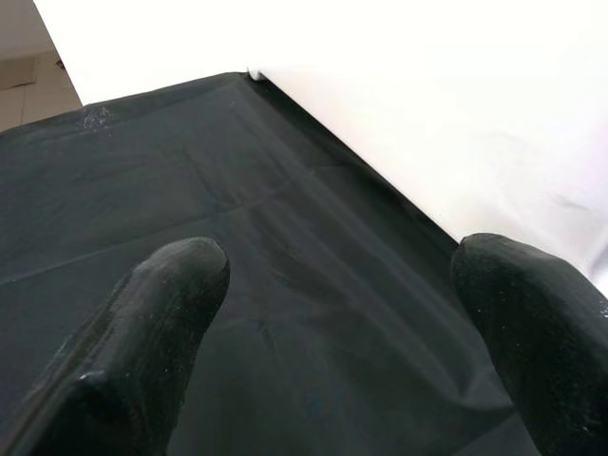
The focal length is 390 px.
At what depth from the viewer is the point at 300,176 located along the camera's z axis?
427 mm

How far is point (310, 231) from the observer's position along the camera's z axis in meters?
0.362

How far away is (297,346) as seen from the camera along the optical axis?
26.7 cm

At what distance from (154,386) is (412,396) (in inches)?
8.33

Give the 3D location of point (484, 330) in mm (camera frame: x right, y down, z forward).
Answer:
(39, 23, 86)

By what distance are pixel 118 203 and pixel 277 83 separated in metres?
0.306

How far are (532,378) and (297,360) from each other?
0.669 ft

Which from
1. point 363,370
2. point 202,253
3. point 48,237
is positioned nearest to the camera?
point 202,253

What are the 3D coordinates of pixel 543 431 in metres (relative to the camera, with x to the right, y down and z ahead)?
(0.041, 0.036, 0.069)

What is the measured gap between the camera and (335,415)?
0.232 m

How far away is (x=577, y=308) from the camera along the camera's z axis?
64mm

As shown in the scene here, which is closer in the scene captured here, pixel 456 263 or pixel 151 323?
pixel 151 323

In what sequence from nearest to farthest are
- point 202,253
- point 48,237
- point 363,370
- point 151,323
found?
point 151,323 < point 202,253 < point 363,370 < point 48,237

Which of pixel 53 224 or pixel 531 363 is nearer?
pixel 531 363

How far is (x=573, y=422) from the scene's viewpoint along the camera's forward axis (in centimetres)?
6.1

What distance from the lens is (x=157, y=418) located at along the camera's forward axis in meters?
0.066

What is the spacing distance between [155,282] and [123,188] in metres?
0.385

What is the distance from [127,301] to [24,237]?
38.1cm

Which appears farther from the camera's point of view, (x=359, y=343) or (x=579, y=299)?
(x=359, y=343)

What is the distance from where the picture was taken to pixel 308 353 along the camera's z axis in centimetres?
26.2

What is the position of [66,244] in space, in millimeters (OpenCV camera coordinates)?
(-223, 16, 355)

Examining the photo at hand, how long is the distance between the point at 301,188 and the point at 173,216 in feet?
0.434

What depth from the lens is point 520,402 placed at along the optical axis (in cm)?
7.5
